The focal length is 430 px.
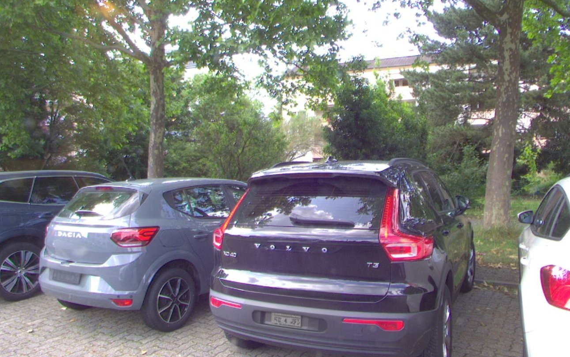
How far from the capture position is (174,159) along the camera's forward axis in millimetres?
34377

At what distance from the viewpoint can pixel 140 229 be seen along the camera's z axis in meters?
4.07

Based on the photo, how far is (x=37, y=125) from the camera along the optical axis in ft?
92.7

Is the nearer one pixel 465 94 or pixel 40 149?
pixel 465 94

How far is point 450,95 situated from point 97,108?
20527mm

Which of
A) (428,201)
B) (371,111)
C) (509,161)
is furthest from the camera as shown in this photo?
(371,111)

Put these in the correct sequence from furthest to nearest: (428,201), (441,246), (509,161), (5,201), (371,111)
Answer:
1. (371,111)
2. (509,161)
3. (5,201)
4. (428,201)
5. (441,246)

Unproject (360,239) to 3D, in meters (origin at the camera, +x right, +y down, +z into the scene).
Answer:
(0.49, 0.37, 2.75)

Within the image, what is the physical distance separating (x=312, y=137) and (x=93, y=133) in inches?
544

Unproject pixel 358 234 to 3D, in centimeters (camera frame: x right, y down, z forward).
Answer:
(48, 35, 279)

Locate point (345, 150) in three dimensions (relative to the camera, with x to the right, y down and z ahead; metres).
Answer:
(2.17, -0.95, 15.53)

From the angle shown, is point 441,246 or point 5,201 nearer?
point 441,246

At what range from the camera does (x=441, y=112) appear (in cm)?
2346

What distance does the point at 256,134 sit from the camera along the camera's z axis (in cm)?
2025

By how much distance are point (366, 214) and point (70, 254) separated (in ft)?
10.4

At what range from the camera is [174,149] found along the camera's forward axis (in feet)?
115

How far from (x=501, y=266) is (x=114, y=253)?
18.1 ft

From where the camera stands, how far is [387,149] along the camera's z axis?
16981mm

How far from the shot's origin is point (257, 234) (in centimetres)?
300

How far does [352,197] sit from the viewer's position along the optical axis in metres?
3.07

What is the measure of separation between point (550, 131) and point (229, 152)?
19.6 metres

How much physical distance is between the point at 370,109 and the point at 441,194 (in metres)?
12.5

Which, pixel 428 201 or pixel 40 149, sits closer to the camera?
pixel 428 201
